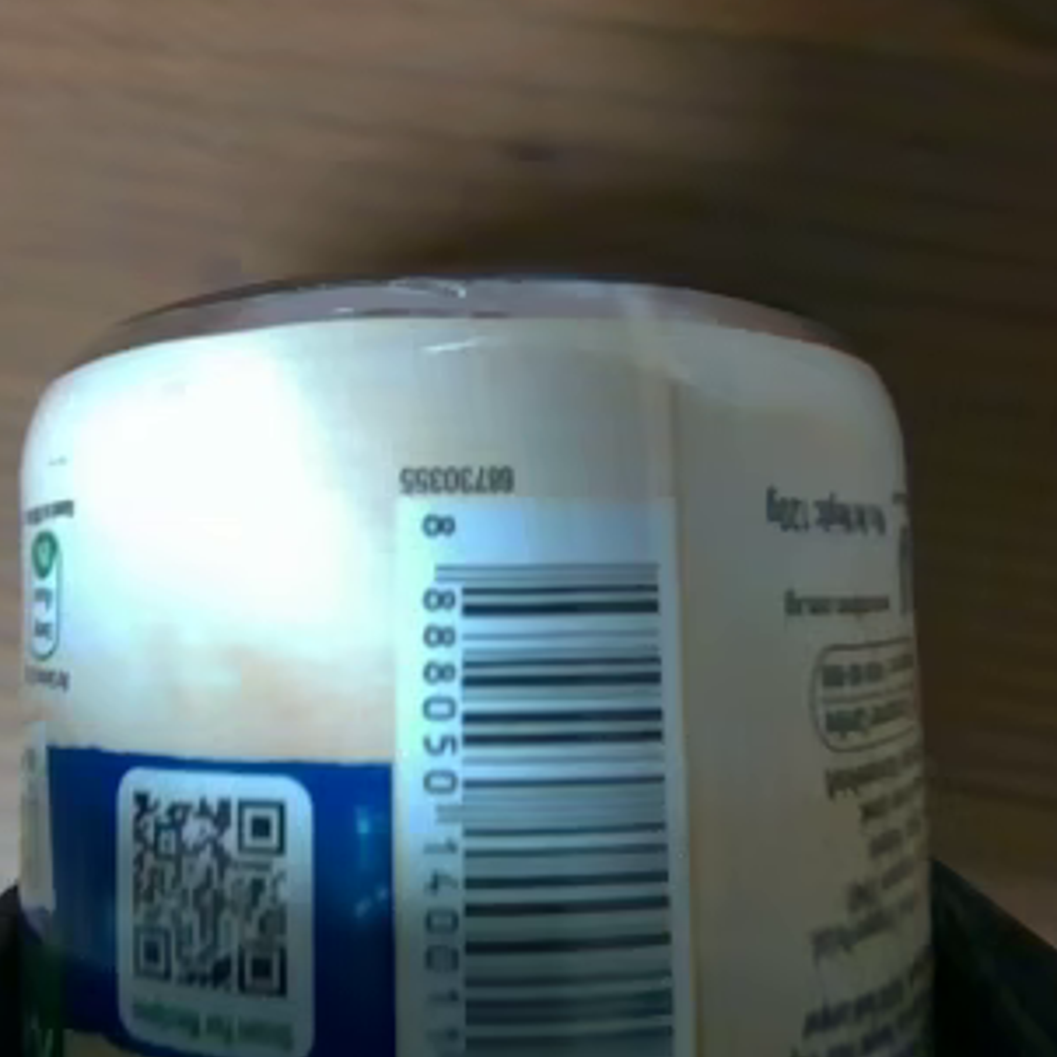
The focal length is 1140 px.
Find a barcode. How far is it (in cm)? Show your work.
Position in the image: (554, 813)
Opposite edges: (417, 830), (673, 824)
Apparent span = √((673 − 417)² + (830 − 824)²) = 256 px
True span ≈ 1.5 cm
Depth = focal length × true span ÷ apparent span = 1140 × 1.5 ÷ 256 = 6.7 cm
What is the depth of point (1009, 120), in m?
0.12
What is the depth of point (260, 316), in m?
0.07
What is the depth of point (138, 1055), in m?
0.07
